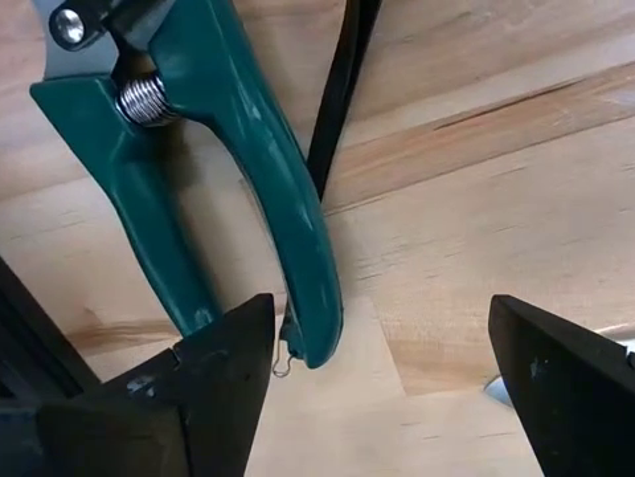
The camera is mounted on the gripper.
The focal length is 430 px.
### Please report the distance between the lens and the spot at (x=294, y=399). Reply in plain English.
Its depth is about 151 millimeters.

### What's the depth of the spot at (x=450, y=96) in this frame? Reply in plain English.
Maybe 93 millimeters.

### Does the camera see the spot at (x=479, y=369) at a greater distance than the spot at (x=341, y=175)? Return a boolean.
True

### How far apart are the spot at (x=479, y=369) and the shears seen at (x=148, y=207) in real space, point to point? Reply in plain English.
About 108 millimeters apart.

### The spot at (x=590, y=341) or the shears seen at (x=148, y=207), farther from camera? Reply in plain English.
The shears seen at (x=148, y=207), I'd say.

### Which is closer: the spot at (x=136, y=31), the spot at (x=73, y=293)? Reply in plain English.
The spot at (x=136, y=31) is closer to the camera.

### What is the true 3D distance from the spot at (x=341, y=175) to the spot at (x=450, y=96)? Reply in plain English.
roughly 31 millimeters

